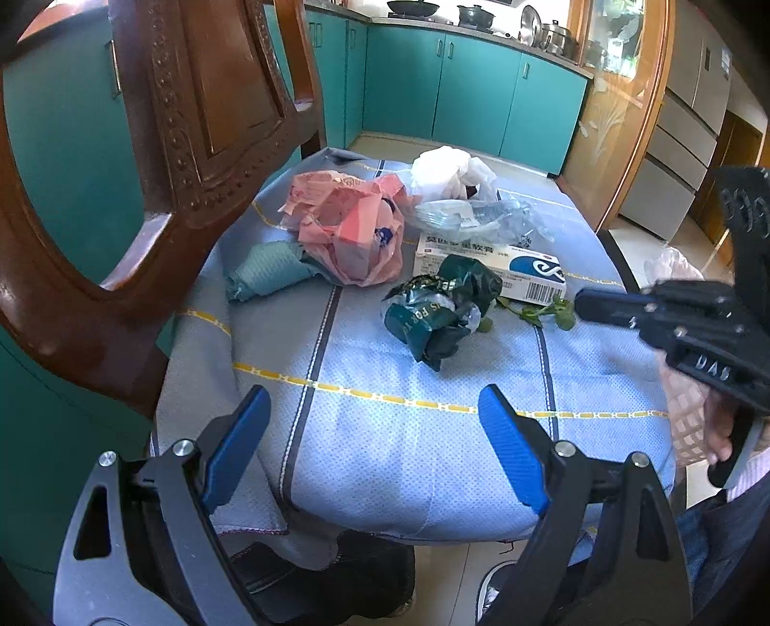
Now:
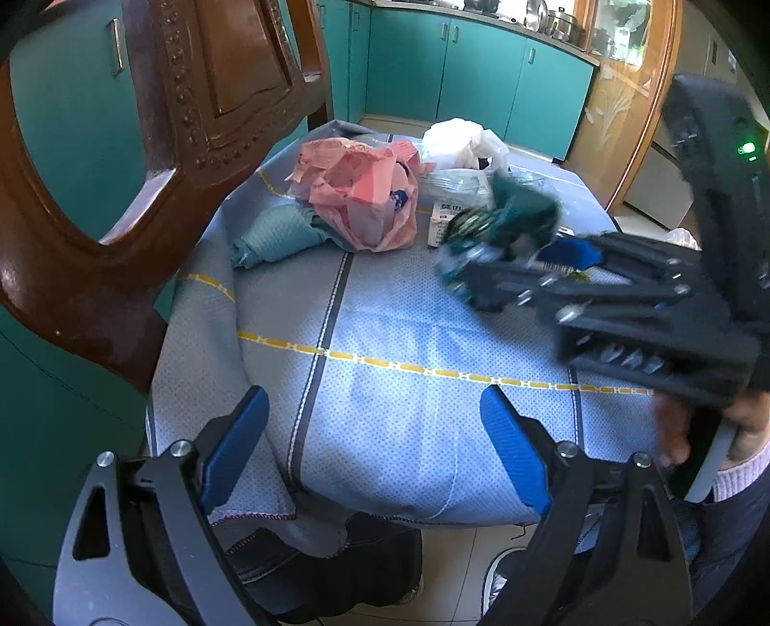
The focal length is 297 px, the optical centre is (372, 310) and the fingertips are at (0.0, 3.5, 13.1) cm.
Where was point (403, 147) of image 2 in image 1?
[389, 181]
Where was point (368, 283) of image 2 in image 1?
[355, 316]
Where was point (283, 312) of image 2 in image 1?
[275, 344]
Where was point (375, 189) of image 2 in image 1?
[360, 227]
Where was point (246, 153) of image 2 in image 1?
[239, 190]
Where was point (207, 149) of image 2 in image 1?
[201, 191]
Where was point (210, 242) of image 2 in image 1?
[206, 278]
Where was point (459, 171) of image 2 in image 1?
[445, 203]
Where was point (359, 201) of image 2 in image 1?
[345, 241]
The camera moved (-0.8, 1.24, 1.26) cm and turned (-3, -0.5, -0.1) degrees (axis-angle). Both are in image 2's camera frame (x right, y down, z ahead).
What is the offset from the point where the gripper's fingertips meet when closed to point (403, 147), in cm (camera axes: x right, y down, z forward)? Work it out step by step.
In image 1: (389, 181)
Lens distortion: too large to triangulate
Depth ≈ 21.2 cm
Right of the camera ≈ 2.5 cm
Down from the camera ≈ -13.1 cm
Offset = (right, down, depth) - fingertips = (2.5, -13.1, 21.2) - (0.0, 3.5, 13.1) = (2.5, -16.6, 8.1) cm
Between the fingers? no
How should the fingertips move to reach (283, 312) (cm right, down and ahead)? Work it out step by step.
In image 1: (275, 344)
Lens distortion: too large to triangulate
Depth ≈ 18.9 cm
Right of the camera = (x - centre x) · depth / focal length = (283 - 372) · 18.9 / 297 = -5.7 cm
Down from the camera = (y - centre y) · depth / focal length = (312 - 310) · 18.9 / 297 = 0.1 cm
Offset = (right, down, depth) - fingertips = (-5.7, 0.1, 18.9) - (0.0, 3.5, 13.1) = (-5.7, -3.4, 5.8) cm
Between the fingers? no
